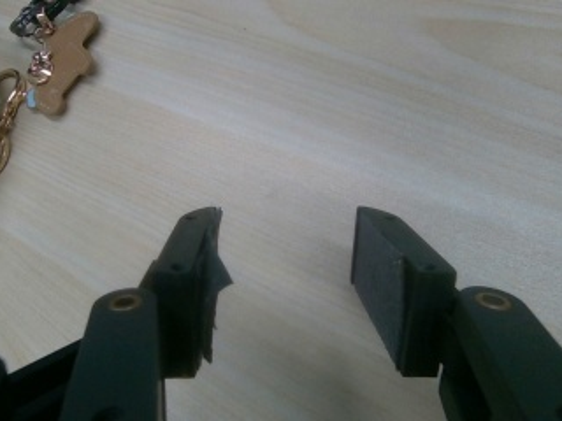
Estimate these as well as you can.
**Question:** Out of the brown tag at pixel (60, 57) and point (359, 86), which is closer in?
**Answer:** Point (359, 86)

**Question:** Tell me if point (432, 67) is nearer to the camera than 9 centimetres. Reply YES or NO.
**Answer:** NO

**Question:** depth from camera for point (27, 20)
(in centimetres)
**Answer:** 18.9 centimetres

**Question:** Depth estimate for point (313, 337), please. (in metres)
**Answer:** 0.128 metres

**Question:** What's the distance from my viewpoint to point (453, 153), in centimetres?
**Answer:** 13.5 centimetres

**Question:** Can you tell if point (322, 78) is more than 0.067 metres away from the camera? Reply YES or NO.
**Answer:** YES

